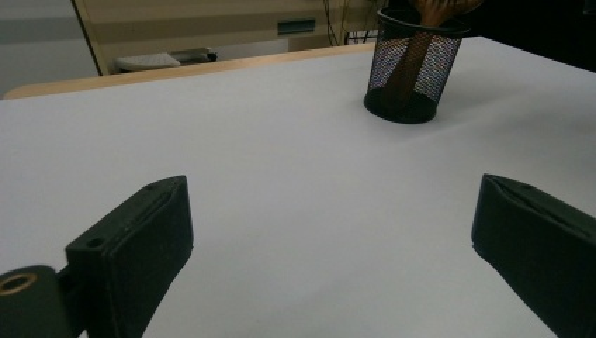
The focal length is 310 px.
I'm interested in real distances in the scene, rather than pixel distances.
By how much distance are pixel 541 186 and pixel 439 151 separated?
8.6cm

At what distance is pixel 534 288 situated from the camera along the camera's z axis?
0.071 m

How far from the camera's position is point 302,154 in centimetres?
27.6

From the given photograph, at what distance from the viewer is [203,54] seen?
1.988 meters

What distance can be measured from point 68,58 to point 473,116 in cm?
135.8

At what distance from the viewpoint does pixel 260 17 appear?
143.6 cm

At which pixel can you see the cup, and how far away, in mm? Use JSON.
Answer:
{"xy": [413, 64], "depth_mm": 292}

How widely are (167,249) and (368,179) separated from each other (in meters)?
0.197

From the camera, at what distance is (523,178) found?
26.4cm

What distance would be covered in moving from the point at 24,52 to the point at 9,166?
1.160m

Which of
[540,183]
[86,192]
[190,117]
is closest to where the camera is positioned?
[86,192]

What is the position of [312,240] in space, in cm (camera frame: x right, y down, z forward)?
(0.9, 4.7, 20.1)

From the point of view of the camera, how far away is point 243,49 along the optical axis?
188.6cm

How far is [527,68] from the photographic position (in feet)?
1.593

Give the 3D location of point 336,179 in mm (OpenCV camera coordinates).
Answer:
(31, 8, 251)

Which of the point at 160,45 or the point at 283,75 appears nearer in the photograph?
the point at 283,75

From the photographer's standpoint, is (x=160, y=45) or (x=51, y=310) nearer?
(x=51, y=310)

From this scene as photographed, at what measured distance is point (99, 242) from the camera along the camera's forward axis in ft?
0.197
